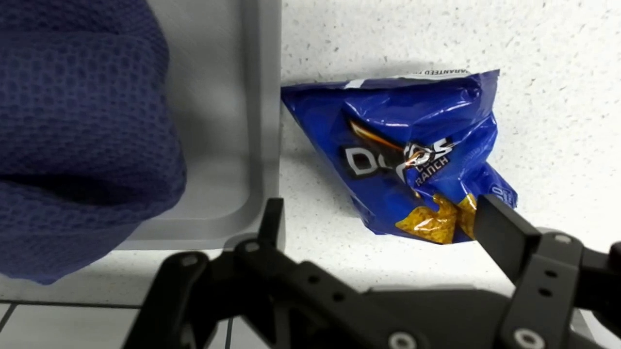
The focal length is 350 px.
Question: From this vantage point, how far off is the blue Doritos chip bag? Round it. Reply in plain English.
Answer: About 8 inches from the camera.

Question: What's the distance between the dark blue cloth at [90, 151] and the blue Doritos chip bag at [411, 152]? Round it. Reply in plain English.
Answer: Just about 6 inches.

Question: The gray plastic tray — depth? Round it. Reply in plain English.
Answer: Roughly 8 inches.

